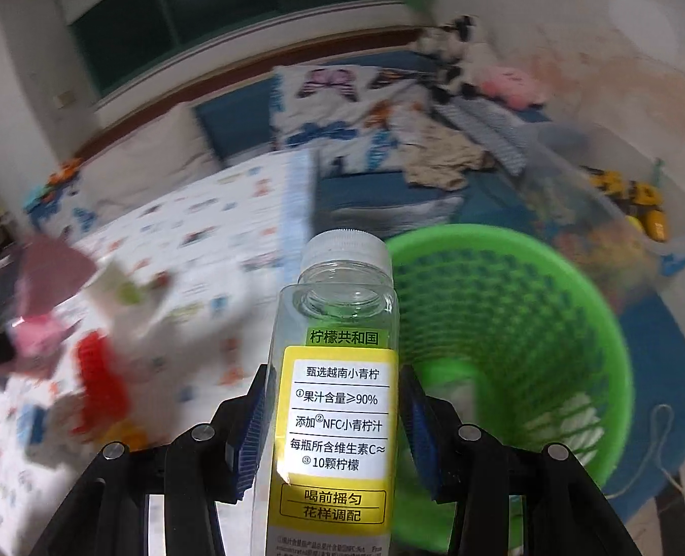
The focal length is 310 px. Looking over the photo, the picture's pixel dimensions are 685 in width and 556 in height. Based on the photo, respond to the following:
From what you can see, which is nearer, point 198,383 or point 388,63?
point 198,383

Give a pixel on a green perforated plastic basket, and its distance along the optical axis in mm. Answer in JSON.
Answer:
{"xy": [582, 321], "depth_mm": 229}

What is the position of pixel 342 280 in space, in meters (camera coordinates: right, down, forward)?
(0.000, 0.001, 0.115)

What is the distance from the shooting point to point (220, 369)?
24.7 centimetres

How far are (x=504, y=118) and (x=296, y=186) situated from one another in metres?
0.736

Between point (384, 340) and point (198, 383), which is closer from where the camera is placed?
point (384, 340)

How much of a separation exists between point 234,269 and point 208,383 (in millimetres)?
135

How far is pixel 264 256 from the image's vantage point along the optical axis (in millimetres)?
335

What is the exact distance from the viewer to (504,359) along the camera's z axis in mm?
356

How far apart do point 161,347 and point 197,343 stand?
0.157ft

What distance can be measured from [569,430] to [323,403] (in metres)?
0.275

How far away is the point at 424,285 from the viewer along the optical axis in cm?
31.7

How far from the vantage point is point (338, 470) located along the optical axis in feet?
0.254

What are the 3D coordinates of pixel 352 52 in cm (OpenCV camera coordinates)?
(5.4, -103.8, 116.8)

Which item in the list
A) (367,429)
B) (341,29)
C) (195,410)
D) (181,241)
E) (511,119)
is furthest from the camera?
(341,29)

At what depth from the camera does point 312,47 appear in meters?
1.168

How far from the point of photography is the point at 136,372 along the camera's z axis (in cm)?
26.1

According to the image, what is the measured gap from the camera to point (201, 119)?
1056mm
